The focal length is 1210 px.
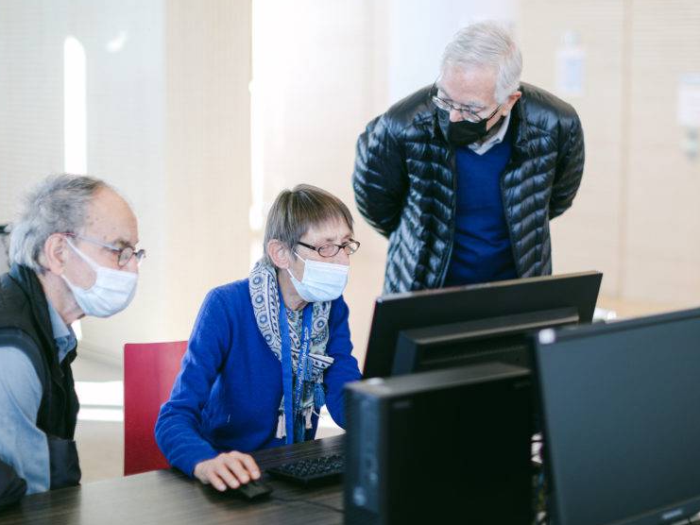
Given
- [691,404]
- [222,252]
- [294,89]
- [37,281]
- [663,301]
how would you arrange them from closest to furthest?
[691,404] < [37,281] < [222,252] < [663,301] < [294,89]

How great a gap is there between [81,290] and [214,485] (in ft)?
1.58

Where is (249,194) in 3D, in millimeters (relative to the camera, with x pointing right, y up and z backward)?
(-527, 356, -6390)

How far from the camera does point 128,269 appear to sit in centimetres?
249

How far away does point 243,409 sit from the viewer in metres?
2.75

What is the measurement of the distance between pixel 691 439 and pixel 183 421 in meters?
1.06

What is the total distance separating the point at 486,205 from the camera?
3.34 meters

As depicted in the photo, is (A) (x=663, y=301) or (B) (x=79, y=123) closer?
(B) (x=79, y=123)

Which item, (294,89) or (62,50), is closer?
(62,50)

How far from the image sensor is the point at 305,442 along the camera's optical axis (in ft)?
8.83

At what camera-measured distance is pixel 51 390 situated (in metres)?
2.41

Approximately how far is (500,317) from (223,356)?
2.60ft

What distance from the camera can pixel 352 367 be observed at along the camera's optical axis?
113 inches

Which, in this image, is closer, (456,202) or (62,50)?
(456,202)

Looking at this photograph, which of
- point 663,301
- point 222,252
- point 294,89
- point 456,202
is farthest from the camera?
point 294,89

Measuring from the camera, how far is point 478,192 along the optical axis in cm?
333

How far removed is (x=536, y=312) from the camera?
2.22 meters

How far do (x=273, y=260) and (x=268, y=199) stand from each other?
26.6 ft

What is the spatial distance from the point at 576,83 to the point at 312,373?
5958 millimetres

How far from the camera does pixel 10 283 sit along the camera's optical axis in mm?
2417

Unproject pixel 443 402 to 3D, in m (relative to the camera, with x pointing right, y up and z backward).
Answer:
(0.14, -0.21, -1.78)

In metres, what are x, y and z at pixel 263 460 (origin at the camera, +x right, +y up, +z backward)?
(-0.18, -0.41, -2.53)

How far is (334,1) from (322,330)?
25.3ft
